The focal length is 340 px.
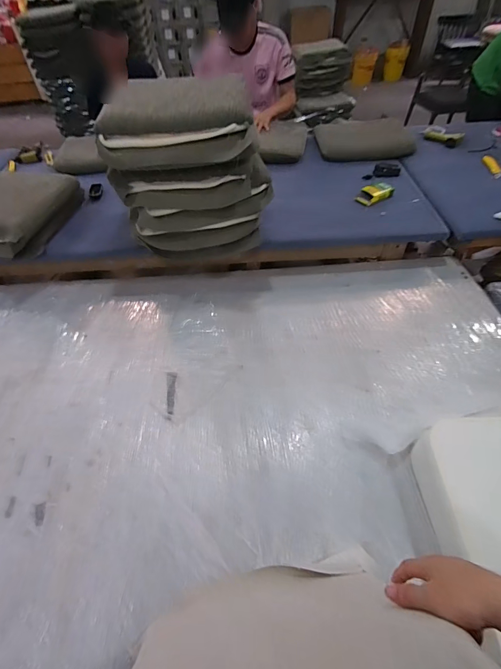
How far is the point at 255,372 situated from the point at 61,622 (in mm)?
707

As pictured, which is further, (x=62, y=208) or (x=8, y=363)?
(x=62, y=208)

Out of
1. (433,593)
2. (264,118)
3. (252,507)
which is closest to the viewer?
(433,593)

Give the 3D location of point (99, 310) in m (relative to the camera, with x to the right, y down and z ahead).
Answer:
(-0.547, -0.087, 1.229)

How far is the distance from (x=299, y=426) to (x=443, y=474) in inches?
13.41

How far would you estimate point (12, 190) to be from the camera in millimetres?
1223

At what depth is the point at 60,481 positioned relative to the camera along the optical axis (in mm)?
835

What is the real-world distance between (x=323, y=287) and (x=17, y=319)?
3.690 ft

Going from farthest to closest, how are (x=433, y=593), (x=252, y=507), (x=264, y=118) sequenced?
1. (x=264, y=118)
2. (x=252, y=507)
3. (x=433, y=593)

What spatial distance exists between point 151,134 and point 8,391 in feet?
2.82

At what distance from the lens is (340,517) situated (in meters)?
0.77

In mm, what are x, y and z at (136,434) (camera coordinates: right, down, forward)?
(-309, 270, 913)

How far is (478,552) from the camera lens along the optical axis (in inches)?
24.56

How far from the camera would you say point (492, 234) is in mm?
1296

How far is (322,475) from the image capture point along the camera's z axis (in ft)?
2.71

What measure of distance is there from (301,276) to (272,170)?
597 millimetres

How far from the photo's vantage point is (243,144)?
97.2cm

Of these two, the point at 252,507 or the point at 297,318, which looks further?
the point at 297,318

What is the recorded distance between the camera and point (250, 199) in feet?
3.62

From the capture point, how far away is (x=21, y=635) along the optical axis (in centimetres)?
64.2

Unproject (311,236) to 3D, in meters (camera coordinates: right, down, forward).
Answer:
(0.250, -0.399, 1.414)

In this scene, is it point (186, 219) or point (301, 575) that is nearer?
point (301, 575)

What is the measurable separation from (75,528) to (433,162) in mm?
1957
